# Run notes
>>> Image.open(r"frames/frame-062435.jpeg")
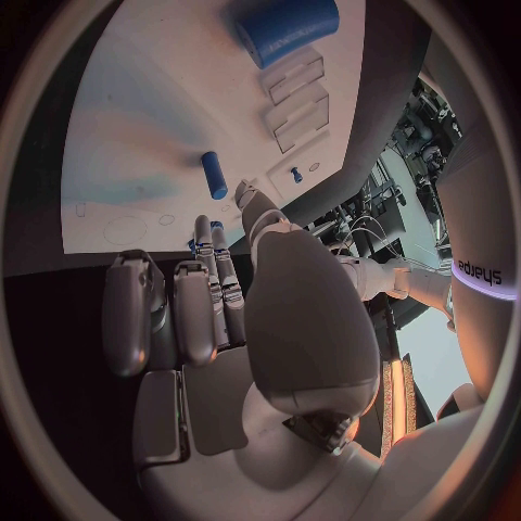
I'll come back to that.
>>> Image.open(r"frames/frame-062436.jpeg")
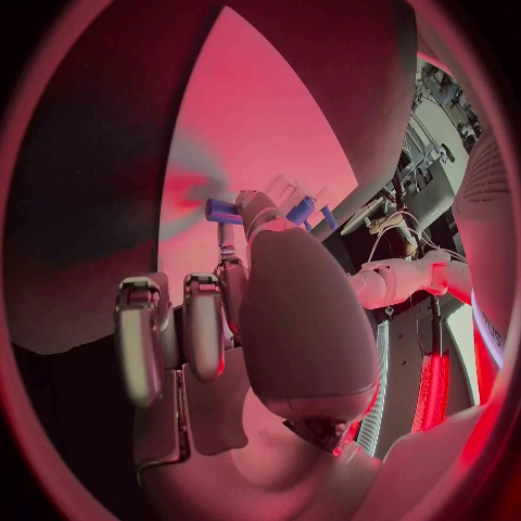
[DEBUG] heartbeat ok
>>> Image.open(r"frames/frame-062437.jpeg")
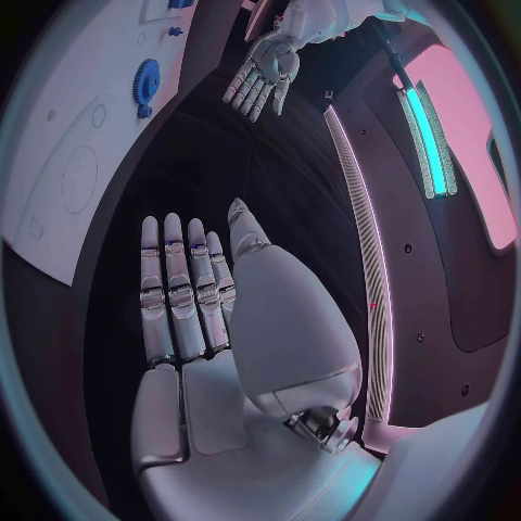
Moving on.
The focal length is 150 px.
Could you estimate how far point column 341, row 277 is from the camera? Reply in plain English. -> The range from the camera to point column 341, row 277 is 990mm.
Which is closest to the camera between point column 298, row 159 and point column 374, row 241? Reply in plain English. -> Comparing point column 298, row 159 and point column 374, row 241, the smaller distance from the camera belongs to point column 298, row 159.
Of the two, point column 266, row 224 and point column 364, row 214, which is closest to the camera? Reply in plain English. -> Point column 266, row 224 and point column 364, row 214 differ in depth, and the closer of them is point column 266, row 224.
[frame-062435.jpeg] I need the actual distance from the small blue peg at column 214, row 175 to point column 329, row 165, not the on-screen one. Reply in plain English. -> The Euclidean distance from the small blue peg at column 214, row 175 to point column 329, row 165 measures 256mm.
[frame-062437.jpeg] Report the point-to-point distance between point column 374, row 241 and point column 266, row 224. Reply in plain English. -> The estimated distance from point column 266, row 224 to point column 374, row 241 is 1353mm.
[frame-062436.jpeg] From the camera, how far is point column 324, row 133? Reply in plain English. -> The photo places point column 324, row 133 at a depth of 117mm.
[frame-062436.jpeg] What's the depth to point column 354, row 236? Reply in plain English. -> The photo places point column 354, row 236 at a depth of 2080mm.
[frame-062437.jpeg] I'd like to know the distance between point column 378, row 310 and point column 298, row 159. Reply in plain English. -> The vector from point column 378, row 310 to point column 298, row 159 has a length of 1312mm.
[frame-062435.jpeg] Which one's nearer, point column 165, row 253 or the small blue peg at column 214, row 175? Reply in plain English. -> Comparing how far point column 165, row 253 and the small blue peg at column 214, row 175 are from the camera, the nearer is the small blue peg at column 214, row 175.
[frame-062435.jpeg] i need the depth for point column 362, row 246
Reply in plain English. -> Looking through the camera, point column 362, row 246 is about 1205mm away.
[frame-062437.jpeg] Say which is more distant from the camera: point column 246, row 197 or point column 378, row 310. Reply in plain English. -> Ranking point column 246, row 197 and point column 378, row 310 by depth, the farther comes out as point column 378, row 310.
